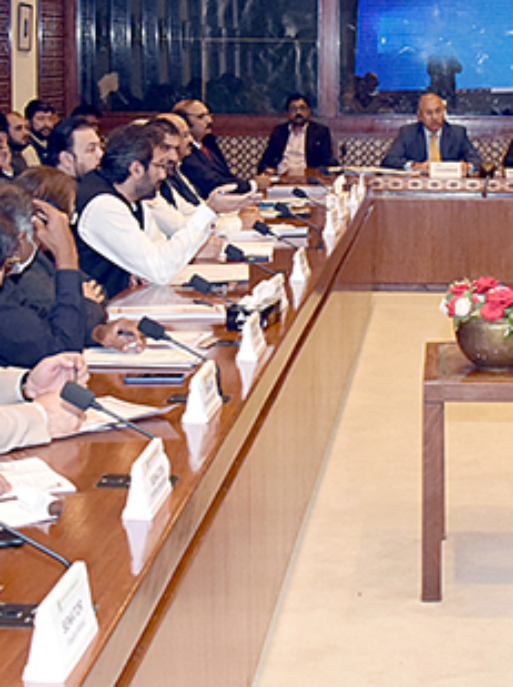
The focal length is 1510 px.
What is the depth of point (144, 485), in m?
2.15
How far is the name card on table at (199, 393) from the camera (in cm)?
271.1
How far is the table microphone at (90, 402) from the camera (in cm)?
234.4
